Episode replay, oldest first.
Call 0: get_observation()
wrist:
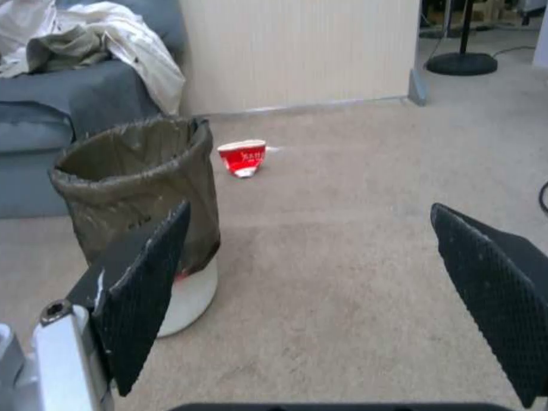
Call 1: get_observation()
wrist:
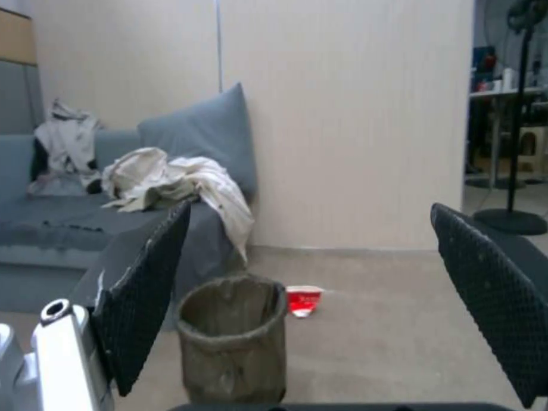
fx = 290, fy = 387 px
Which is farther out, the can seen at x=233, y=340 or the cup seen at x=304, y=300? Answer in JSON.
{"estimate": "cup"}

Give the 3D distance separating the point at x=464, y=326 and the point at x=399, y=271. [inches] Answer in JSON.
{"estimate_in": 15.2}

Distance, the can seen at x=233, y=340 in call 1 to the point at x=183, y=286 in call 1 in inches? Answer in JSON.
{"estimate_in": 22.2}

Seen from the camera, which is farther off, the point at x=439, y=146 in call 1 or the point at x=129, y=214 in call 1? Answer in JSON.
{"estimate": "point at x=439, y=146 in call 1"}

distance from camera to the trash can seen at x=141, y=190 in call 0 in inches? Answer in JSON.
{"estimate_in": 15.4}

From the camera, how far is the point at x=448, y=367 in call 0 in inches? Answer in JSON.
{"estimate_in": 16.5}

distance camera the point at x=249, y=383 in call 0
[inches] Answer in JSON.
{"estimate_in": 17.1}

